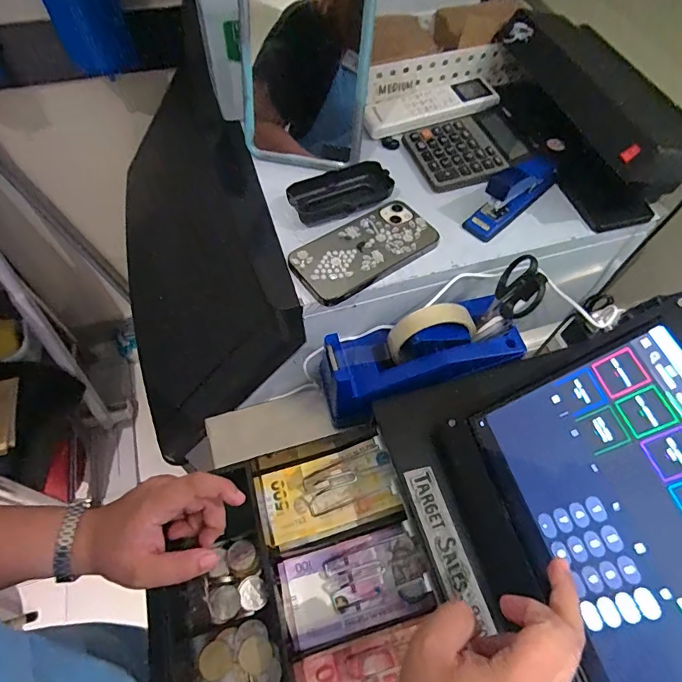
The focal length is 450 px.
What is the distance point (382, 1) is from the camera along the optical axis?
646 millimetres

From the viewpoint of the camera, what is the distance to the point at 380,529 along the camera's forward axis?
0.414 metres

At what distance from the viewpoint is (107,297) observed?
1.294 meters

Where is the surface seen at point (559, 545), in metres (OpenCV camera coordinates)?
(0.152, 0.142, 0.316)

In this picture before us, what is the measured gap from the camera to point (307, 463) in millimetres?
455

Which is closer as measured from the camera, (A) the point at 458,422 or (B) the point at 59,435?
(A) the point at 458,422

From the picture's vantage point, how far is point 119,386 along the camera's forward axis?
1.424 meters

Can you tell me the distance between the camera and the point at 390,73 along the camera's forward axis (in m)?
0.554

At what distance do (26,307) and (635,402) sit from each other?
1.069m

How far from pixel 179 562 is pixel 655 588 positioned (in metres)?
0.311

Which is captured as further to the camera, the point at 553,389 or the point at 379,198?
the point at 379,198

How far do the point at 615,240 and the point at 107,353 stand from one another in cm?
139.3

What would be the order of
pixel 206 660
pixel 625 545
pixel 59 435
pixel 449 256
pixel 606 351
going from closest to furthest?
1. pixel 625 545
2. pixel 606 351
3. pixel 206 660
4. pixel 449 256
5. pixel 59 435

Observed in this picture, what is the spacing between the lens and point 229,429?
0.533 m

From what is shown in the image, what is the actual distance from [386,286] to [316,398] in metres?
0.186

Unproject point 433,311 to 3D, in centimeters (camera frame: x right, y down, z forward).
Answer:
(9.0, -2.9, 43.8)

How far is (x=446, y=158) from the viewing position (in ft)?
1.740

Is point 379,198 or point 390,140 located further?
point 390,140

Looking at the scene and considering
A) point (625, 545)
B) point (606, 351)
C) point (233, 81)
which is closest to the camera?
point (625, 545)

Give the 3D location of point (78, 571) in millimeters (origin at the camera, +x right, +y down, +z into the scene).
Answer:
(-195, 171, 337)

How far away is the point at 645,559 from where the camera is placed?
0.283 m

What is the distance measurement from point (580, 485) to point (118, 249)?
140.9 cm

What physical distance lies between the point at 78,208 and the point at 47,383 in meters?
0.473
